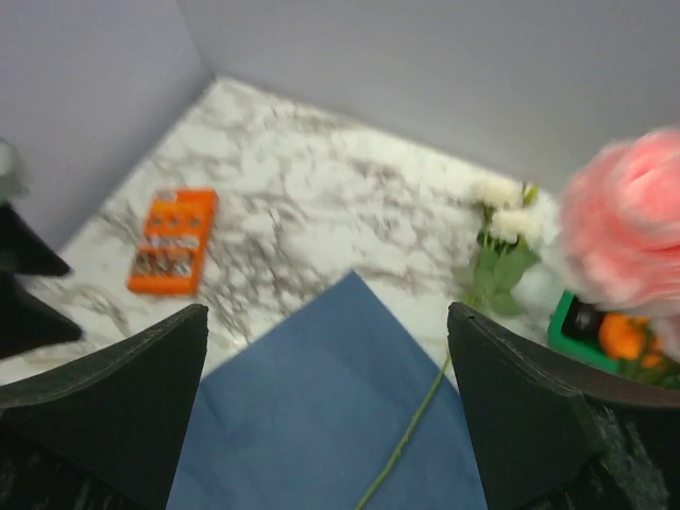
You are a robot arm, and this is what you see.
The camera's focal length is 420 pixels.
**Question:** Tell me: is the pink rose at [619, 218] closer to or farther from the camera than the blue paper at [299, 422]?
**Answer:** closer

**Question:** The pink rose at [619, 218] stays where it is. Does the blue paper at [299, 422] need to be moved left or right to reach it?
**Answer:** right

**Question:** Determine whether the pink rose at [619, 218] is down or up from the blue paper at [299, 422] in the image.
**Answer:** up

